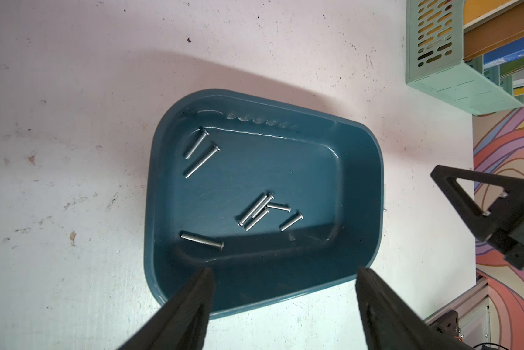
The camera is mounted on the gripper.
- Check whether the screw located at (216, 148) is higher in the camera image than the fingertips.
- Yes.
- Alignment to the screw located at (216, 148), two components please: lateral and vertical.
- Left: 7.0 cm, up: 0.5 cm.
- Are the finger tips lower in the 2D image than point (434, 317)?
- No.
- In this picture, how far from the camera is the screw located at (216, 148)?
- Roughly 21.5 cm.
